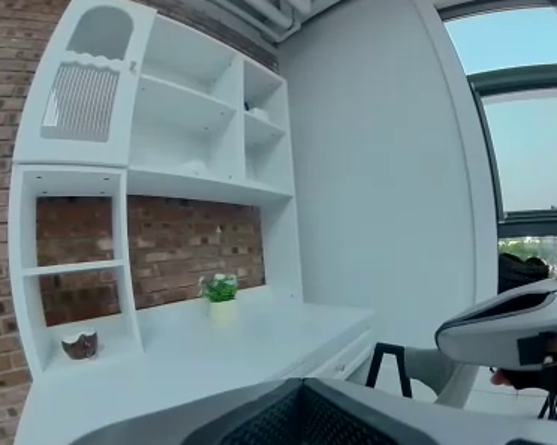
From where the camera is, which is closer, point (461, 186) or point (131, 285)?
point (131, 285)

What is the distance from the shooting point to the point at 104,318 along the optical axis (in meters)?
0.631

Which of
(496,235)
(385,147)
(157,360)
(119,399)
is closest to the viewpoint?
(119,399)

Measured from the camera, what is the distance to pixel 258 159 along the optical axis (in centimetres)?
123.0

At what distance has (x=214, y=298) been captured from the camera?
814 millimetres

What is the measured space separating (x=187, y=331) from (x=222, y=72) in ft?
3.712

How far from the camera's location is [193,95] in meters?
0.782

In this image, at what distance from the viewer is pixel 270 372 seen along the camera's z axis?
0.391m

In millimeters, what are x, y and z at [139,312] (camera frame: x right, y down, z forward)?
(-513, 305, 720)

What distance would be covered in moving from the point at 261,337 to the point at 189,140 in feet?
2.912

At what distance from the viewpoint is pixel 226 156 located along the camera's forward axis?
937 mm

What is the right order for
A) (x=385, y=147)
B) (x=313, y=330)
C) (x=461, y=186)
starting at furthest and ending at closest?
(x=385, y=147) > (x=461, y=186) > (x=313, y=330)

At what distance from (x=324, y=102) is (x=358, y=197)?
635mm

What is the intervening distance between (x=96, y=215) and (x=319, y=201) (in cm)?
105.2

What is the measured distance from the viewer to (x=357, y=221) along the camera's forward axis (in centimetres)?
112.5

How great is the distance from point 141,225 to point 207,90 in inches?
28.48

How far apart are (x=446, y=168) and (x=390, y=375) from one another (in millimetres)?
985

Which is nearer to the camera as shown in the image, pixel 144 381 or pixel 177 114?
pixel 144 381

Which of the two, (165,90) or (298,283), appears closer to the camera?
(165,90)

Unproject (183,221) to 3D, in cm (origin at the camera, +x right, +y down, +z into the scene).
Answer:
(-42.8, -1.6, 100.4)

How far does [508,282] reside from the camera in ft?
2.433

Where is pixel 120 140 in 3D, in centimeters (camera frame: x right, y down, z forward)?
(-43.0, -24.0, 56.7)

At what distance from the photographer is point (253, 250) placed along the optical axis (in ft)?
4.184
